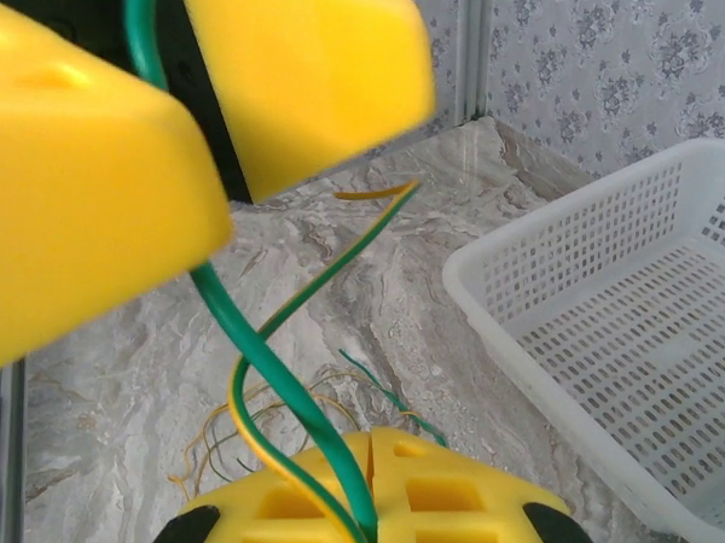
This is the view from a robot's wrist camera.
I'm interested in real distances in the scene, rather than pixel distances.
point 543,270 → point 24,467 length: 20 in
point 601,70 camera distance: 22 in
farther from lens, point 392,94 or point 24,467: point 24,467
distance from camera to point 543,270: 17 in
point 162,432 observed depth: 17 in
